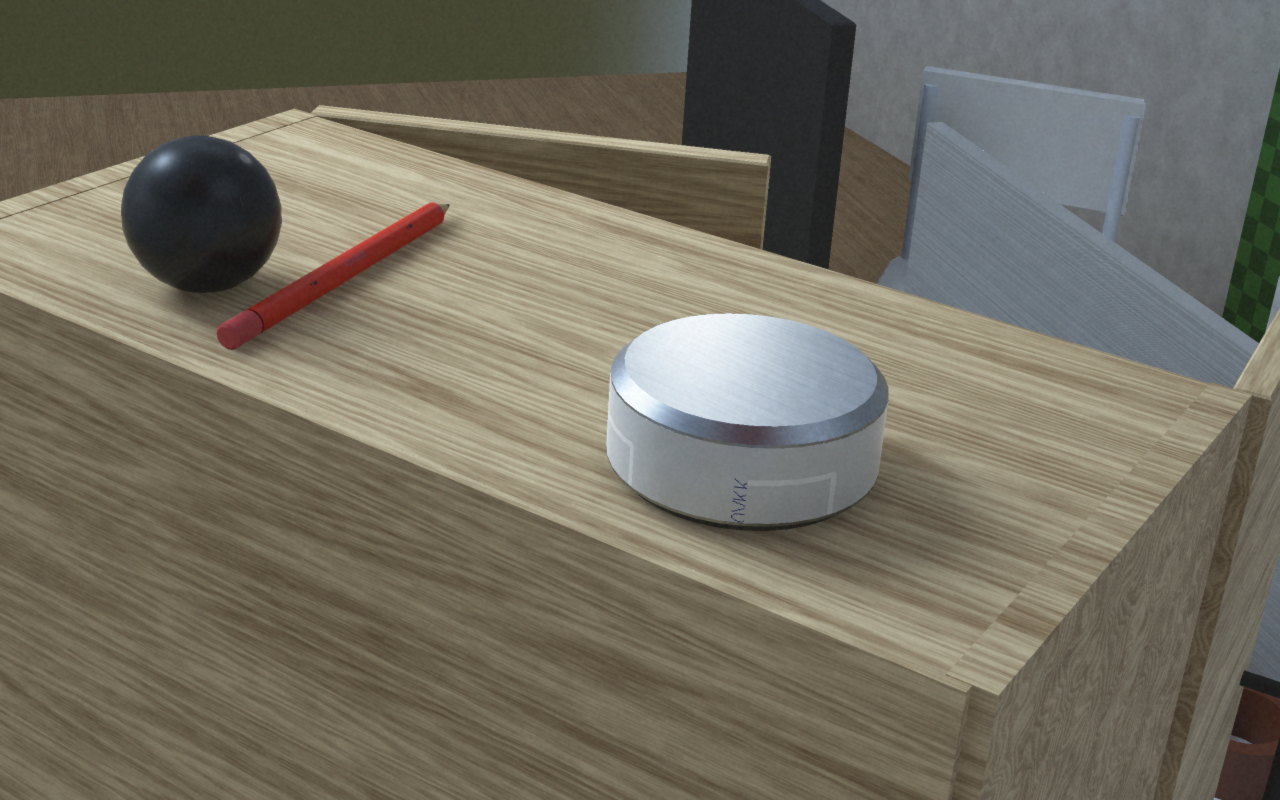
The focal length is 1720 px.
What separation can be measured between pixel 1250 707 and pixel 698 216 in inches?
33.20

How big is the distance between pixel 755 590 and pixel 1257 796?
1024 mm

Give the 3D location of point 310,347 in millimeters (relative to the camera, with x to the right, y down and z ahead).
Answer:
(-115, -18, 599)

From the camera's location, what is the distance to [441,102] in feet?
18.655

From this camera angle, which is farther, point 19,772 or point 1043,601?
point 19,772

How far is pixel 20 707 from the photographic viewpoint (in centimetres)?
72.6

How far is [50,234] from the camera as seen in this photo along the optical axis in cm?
67.5

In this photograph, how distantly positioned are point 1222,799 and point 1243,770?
33 millimetres

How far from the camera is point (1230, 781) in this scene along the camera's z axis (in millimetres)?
1354

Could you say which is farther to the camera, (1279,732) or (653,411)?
(1279,732)

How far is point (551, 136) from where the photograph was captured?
813 millimetres

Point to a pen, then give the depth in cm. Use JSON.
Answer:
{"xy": [328, 276], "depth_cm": 63.4}

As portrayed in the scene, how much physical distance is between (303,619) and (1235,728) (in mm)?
1061

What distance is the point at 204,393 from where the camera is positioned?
578 millimetres

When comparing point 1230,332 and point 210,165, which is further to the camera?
point 1230,332

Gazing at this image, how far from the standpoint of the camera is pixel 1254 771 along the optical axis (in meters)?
1.346

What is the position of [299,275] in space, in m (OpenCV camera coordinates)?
(-0.129, -0.047, 0.653)

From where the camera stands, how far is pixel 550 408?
0.568m

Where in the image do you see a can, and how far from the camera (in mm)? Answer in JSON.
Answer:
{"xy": [746, 421], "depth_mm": 492}
